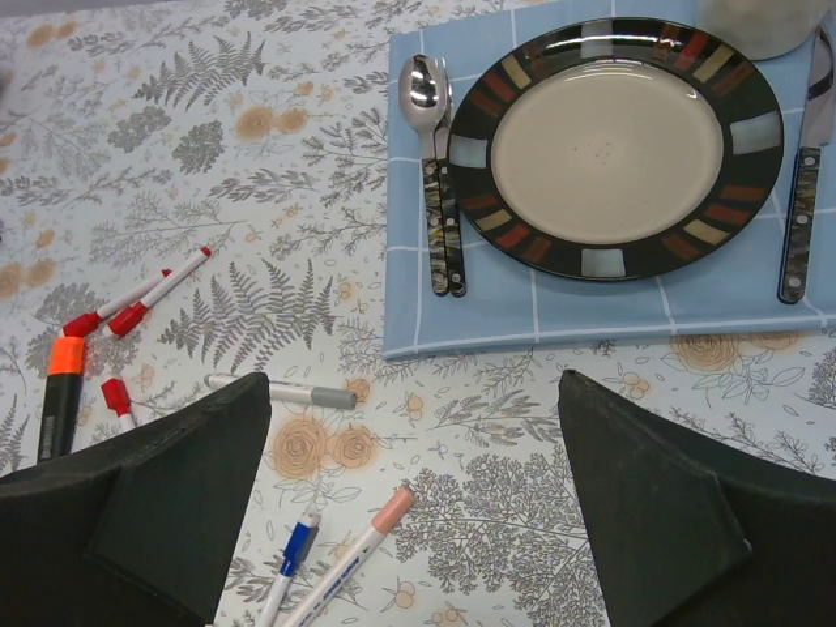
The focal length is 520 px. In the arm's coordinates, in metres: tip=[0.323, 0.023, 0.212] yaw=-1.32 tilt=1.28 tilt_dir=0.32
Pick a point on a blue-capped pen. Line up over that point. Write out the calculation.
Blue-capped pen: pixel (306, 528)
Spot straight below the gripper: (490, 468)
Error right in the picture ≈ -0.119 m
Error up in the picture ≈ -0.036 m
Picture right, in the arm's axes = (cos(yaw), sin(yaw)) = (cos(-1.32), sin(-1.32)) = (0.248, -0.969)
Picture up, in the arm's axes = (-sin(yaw), cos(yaw)) = (0.969, 0.248)
Move = error right · picture right + error up · picture up = -0.119 · (0.248, -0.969) + (-0.036) · (0.969, 0.248) = (-0.064, 0.106) m
Target = tip + move = (0.323, 0.023) + (-0.064, 0.106) = (0.259, 0.129) m
Length of the move = √((-0.064)² + 0.106²) = 0.124 m
Lined up to begin with (within 0.02 m)? 0.124 ≥ 0.02, so no
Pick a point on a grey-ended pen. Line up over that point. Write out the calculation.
Grey-ended pen: pixel (282, 391)
Spot straight below the gripper: (490, 468)
Error right in the picture ≈ -0.146 m
Error up in the picture ≈ 0.057 m
Picture right, in the arm's axes = (cos(yaw), sin(yaw)) = (cos(-1.32), sin(-1.32)) = (0.248, -0.969)
Picture up, in the arm's axes = (-sin(yaw), cos(yaw)) = (0.969, 0.248)
Move = error right · picture right + error up · picture up = -0.146 · (0.248, -0.969) + 0.057 · (0.969, 0.248) = (0.019, 0.156) m
Target = tip + move = (0.323, 0.023) + (0.019, 0.156) = (0.342, 0.179) m
Length of the move = √(0.019² + 0.156²) = 0.157 m
Lined up to begin with (within 0.02 m)? 0.157 ≥ 0.02, so no
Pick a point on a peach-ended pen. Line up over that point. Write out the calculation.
Peach-ended pen: pixel (308, 608)
Spot straight below the gripper: (490, 468)
Error right in the picture ≈ -0.116 m
Error up in the picture ≈ -0.082 m
Picture right, in the arm's axes = (cos(yaw), sin(yaw)) = (cos(-1.32), sin(-1.32)) = (0.248, -0.969)
Picture up, in the arm's axes = (-sin(yaw), cos(yaw)) = (0.969, 0.248)
Move = error right · picture right + error up · picture up = -0.116 · (0.248, -0.969) + (-0.082) · (0.969, 0.248) = (-0.108, 0.092) m
Target = tip + move = (0.323, 0.023) + (-0.108, 0.092) = (0.215, 0.115) m
Length of the move = √((-0.108)² + 0.092²) = 0.142 m
Lined up to begin with (within 0.02 m)? 0.142 ≥ 0.02, so no
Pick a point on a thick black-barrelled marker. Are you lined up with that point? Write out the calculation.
Thick black-barrelled marker: pixel (62, 392)
Spot straight below the gripper: (490, 468)
Error right in the picture ≈ -0.339 m
Error up in the picture ≈ 0.065 m
Picture right, in the arm's axes = (cos(yaw), sin(yaw)) = (cos(-1.32), sin(-1.32)) = (0.248, -0.969)
Picture up, in the arm's axes = (-sin(yaw), cos(yaw)) = (0.969, 0.248)
Move = error right · picture right + error up · picture up = -0.339 · (0.248, -0.969) + 0.065 · (0.969, 0.248) = (-0.021, 0.345) m
Target = tip + move = (0.323, 0.023) + (-0.021, 0.345) = (0.302, 0.368) m
Length of the move = √((-0.021)² + 0.345²) = 0.346 m
Lined up (within 0.02 m)? 0.346 ≥ 0.02, so no
